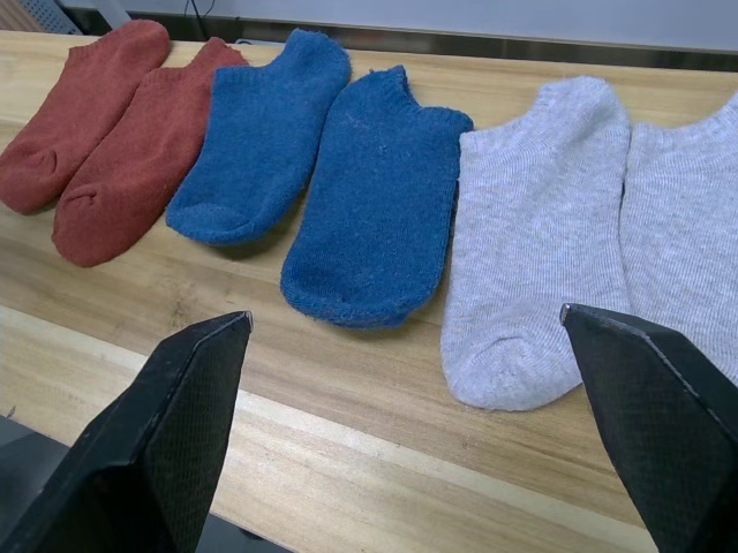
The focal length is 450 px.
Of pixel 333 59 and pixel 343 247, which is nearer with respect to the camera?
pixel 343 247

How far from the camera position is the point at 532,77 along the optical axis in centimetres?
25.4

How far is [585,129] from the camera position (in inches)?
8.70

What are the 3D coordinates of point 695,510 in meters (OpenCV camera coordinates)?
(0.045, 0.034, 0.062)

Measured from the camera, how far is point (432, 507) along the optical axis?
0.177 metres

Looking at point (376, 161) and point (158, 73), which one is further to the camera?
point (158, 73)

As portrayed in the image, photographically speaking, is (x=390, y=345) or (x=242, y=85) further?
(x=242, y=85)

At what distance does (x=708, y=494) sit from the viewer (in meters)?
0.060

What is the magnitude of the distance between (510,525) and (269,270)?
0.524 ft

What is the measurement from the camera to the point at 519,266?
191 millimetres

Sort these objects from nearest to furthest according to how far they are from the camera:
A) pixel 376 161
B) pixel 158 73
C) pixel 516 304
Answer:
pixel 516 304 → pixel 376 161 → pixel 158 73

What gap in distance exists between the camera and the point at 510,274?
0.625 feet

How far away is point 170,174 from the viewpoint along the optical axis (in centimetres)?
28.3

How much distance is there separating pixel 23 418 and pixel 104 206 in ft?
0.408

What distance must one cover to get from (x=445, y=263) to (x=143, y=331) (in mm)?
166

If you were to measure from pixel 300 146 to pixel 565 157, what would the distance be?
0.462 feet

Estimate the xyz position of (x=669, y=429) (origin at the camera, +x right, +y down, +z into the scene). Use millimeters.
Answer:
(45, 24, 67)

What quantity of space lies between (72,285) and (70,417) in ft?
0.268

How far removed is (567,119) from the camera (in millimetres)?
226

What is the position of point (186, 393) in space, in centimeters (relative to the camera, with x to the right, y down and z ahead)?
(-2.8, 1.9, 6.8)

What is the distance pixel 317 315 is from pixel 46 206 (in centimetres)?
23.2

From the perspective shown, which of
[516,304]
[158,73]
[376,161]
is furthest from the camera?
[158,73]

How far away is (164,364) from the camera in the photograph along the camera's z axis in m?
0.071
